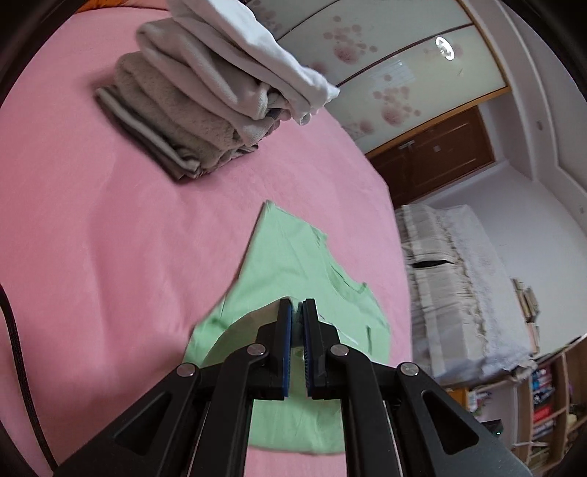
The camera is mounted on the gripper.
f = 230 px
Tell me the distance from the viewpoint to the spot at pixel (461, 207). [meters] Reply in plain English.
The camera is separated from the spot at pixel (461, 207) by 1.835 meters.
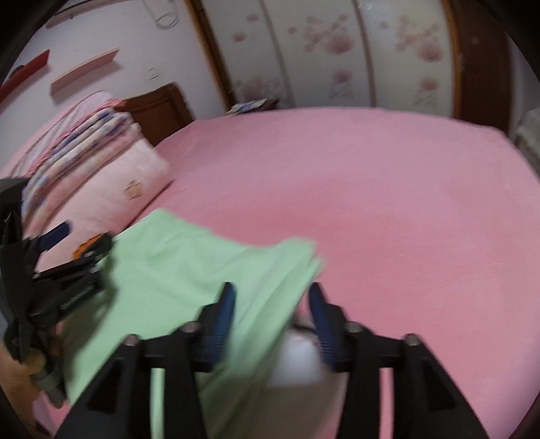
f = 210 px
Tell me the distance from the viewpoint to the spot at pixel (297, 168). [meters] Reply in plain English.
The camera is separated from the spot at pixel (297, 168) by 0.563 meters.
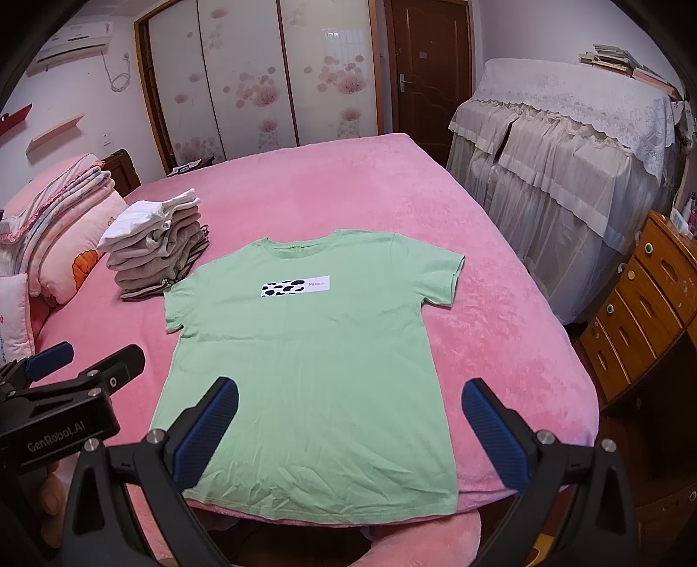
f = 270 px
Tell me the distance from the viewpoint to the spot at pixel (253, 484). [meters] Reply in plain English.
The camera is separated from the spot at pixel (253, 484) by 0.276 meters.
